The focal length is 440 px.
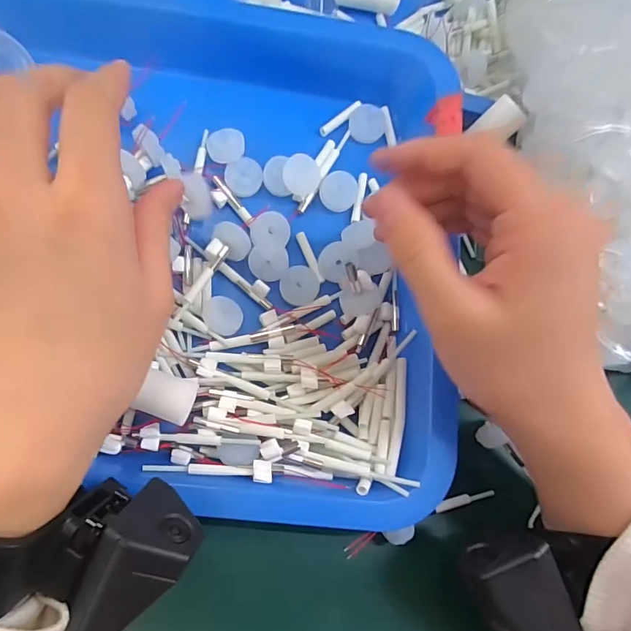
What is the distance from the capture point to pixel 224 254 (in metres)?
0.230

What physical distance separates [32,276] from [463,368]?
0.156 metres

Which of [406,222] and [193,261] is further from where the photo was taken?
[193,261]

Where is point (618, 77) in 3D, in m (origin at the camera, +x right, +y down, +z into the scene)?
(0.145, -0.113, 0.259)

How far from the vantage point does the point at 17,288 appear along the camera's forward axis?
11.8 cm

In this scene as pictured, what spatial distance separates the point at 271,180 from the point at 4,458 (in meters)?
0.194

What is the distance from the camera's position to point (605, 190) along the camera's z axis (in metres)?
0.250

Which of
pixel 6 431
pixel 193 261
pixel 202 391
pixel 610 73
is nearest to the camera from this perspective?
pixel 6 431

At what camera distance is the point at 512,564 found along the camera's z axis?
0.167m

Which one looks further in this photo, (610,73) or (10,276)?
(610,73)

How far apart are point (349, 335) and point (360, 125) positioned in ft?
0.421

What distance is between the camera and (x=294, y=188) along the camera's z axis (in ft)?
0.840

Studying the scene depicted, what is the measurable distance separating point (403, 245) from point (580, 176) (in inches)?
5.17

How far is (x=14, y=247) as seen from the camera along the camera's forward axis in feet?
0.389

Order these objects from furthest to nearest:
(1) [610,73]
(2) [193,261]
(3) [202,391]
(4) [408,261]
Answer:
(1) [610,73] → (2) [193,261] → (3) [202,391] → (4) [408,261]

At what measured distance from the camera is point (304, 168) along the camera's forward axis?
0.840 feet

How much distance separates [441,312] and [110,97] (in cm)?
14.0

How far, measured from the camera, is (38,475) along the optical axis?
0.119 metres

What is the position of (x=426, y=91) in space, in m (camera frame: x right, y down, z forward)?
(0.058, -0.120, 0.272)

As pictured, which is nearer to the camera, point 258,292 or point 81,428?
point 81,428

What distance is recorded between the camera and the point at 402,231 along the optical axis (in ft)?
0.602

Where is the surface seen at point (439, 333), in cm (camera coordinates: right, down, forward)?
(4.7, 0.9, 17.9)

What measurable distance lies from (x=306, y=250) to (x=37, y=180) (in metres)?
0.148
